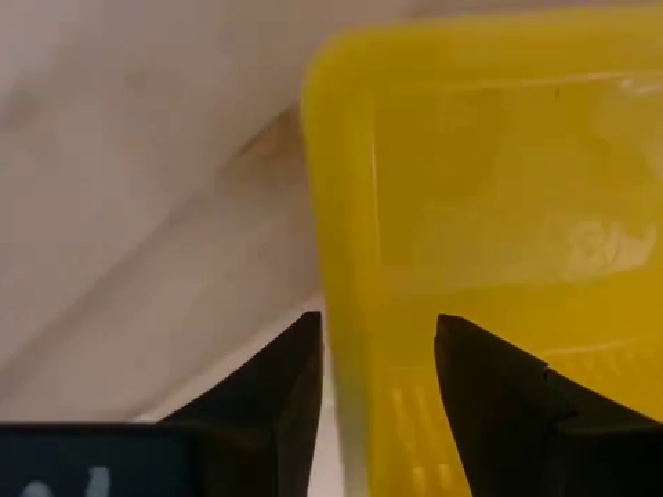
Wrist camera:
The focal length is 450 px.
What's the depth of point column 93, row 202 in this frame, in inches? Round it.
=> 5 inches from the camera.
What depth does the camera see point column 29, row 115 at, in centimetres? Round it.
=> Somewhere near 11 centimetres.
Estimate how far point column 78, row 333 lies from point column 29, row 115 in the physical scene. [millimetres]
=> They're about 67 millimetres apart.
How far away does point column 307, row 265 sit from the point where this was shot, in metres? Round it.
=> Around 0.14 metres.
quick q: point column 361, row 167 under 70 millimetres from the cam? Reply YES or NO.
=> NO.
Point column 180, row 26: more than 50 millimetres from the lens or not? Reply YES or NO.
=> YES.
